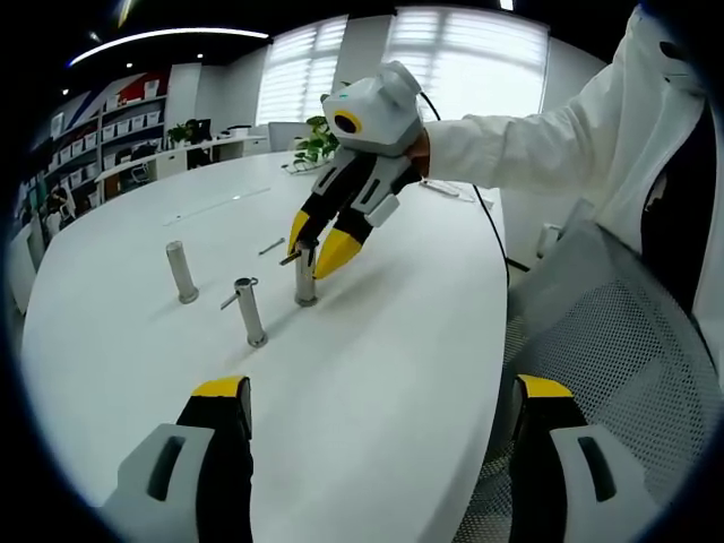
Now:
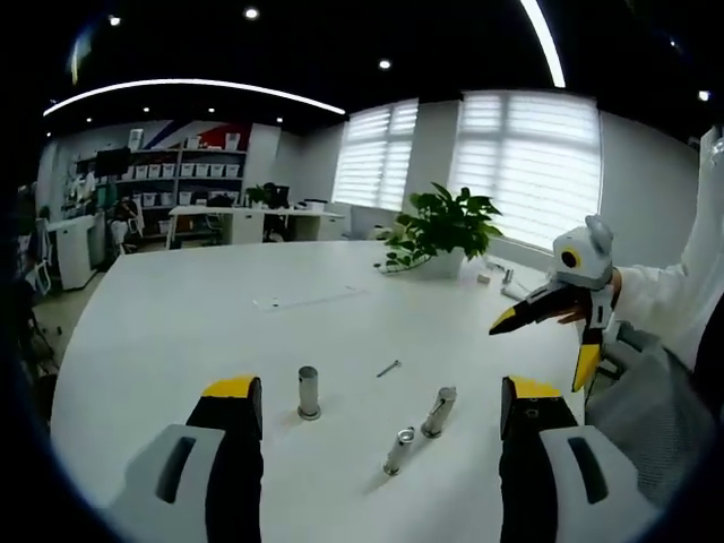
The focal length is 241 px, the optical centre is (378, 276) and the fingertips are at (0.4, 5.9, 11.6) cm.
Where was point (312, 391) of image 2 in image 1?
[182, 268]
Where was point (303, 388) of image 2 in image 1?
[174, 268]
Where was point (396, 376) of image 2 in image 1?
[279, 250]
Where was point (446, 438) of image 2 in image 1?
[323, 307]
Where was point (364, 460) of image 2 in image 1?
[233, 333]
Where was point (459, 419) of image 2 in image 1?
[339, 287]
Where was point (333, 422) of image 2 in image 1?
[208, 301]
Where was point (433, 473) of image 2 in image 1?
[304, 344]
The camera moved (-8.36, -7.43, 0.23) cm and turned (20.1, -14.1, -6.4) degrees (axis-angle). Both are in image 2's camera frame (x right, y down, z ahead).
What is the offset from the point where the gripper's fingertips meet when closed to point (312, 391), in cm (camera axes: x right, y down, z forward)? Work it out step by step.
In image 1: (182, 268)
Lens distortion: too large to triangulate
Depth ≈ 21.8 cm
Right of the camera ≈ -6.7 cm
Down from the camera ≈ 11.6 cm
From the fingertips = (right, down, depth) - fingertips = (-6.7, 11.6, 21.8) - (0.4, 5.9, 11.6) = (-7.1, 5.7, 10.2) cm
Would the fingertips close on that exact spot? no
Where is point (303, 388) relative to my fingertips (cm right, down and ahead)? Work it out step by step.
In image 1: (174, 268)
Lens distortion: too large to triangulate
Depth ≈ 21.4 cm
Right of the camera ≈ -7.4 cm
Down from the camera ≈ 11.1 cm
From the fingertips = (right, down, depth) - fingertips = (-7.4, 11.1, 21.4) - (0.4, 5.9, 11.6) = (-7.8, 5.2, 9.8) cm
Would the fingertips close on that exact spot? no
